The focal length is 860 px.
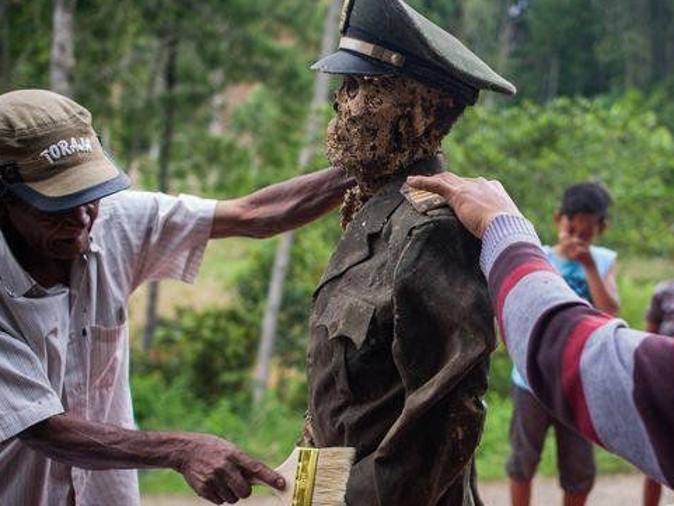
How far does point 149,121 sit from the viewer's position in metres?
10.4

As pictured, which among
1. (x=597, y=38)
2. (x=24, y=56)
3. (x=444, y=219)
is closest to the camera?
(x=444, y=219)

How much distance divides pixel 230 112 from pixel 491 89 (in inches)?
437

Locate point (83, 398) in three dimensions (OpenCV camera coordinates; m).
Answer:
(-0.73, 0.42, 2.49)

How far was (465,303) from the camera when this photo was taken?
6.53 ft

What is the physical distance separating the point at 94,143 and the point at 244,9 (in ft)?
29.2

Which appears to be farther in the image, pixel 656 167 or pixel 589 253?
pixel 656 167

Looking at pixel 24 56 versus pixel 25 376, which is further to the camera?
pixel 24 56

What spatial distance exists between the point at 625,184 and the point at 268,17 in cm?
506

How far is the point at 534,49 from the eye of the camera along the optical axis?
27015 mm

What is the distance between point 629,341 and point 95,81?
788 centimetres

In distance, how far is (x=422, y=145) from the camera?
2.33 metres

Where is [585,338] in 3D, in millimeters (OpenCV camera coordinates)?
(437, 151, 1502)

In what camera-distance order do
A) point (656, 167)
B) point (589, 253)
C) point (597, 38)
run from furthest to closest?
point (597, 38)
point (656, 167)
point (589, 253)

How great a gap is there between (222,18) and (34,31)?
2.94 m

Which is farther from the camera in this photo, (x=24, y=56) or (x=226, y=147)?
(x=226, y=147)

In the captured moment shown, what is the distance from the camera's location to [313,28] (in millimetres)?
11869

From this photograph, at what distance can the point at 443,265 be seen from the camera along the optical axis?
80.5 inches

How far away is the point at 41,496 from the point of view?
93.1 inches

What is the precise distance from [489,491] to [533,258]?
516 cm

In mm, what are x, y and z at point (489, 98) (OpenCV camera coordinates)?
(3276, -3304, 18334)

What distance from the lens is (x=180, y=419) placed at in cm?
813

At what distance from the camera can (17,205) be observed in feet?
7.61
